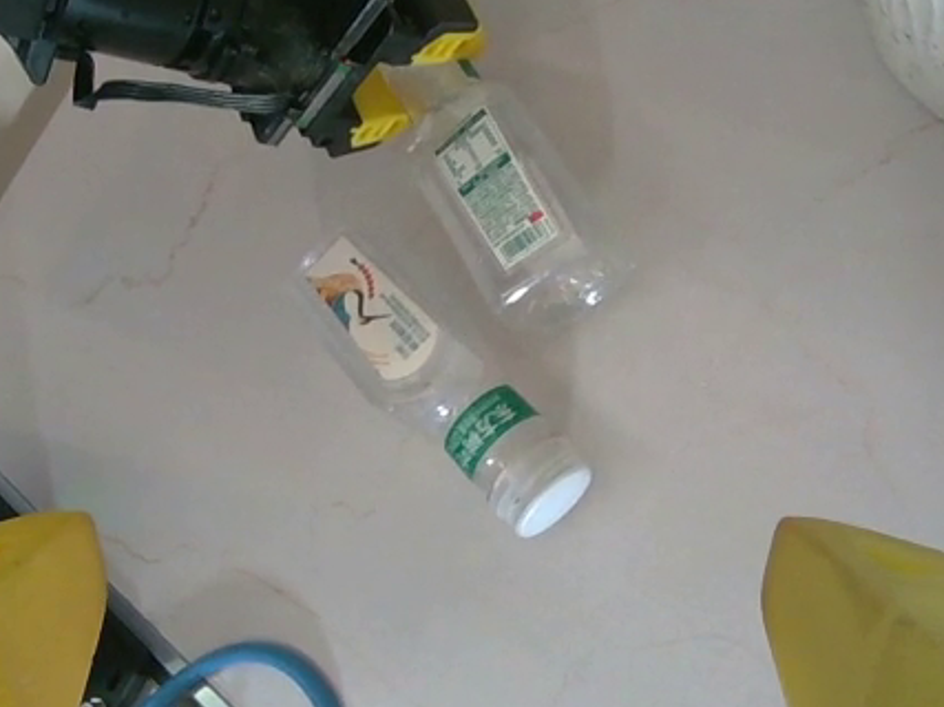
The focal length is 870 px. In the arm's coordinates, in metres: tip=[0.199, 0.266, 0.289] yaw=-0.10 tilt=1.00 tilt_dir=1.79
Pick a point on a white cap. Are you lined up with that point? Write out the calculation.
White cap: at (551, 496)
Going straight down, the gripper lands at: (764, 643)
Gap right in the picture ≈ -0.067 m
Gap up in the picture ≈ 0.053 m
Picture right, in the arm's axes = (cos(yaw), sin(yaw)) = (cos(-0.10), sin(-0.10)) = (0.995, -0.100)
Picture up, in the arm's axes = (-sin(yaw), cos(yaw)) = (0.100, 0.995)
Move = gap right · picture right + gap up · picture up = -0.067 · (0.995, -0.100) + 0.053 · (0.100, 0.995) = (-0.061, 0.059) m
New position = tip + move = (0.199, 0.266) + (-0.061, 0.059) = (0.138, 0.325) m
Length of the move = √((-0.061)² + 0.059²) = 0.085 m
Lined up (within 0.02 m)? 0.085 ≥ 0.02, so no
